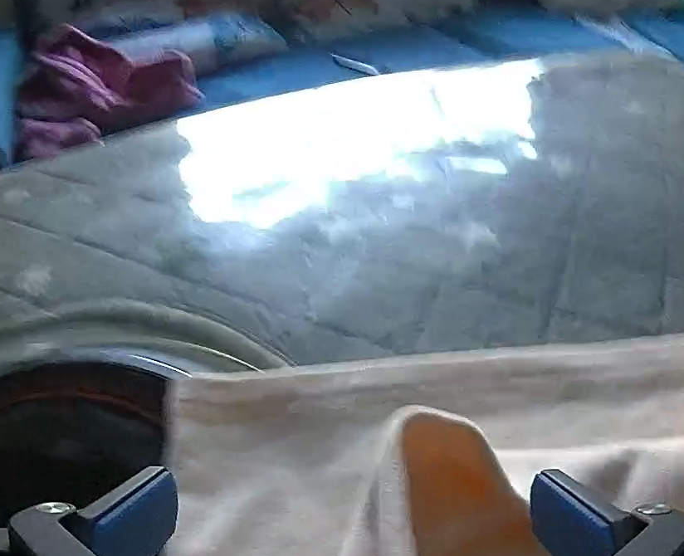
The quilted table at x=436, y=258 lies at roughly 30.9 centimetres from the camera.
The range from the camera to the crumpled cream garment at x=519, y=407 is 23.0 centimetres.
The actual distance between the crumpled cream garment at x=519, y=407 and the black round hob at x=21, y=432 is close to 21.1 centimetres.
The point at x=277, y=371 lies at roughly 25.0 centimetres from the camera.
